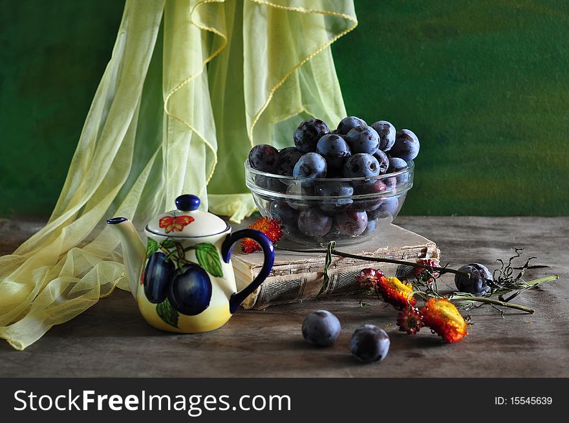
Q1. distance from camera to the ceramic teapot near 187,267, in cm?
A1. Approx. 82.2 centimeters

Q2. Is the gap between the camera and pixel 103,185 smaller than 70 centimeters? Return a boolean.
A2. False

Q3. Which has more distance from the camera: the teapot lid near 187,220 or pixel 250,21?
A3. Pixel 250,21

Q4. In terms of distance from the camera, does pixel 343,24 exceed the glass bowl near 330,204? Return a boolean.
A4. True

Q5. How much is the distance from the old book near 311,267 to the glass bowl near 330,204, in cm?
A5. Approx. 6.2 centimeters

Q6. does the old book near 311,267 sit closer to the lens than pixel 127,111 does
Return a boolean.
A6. True

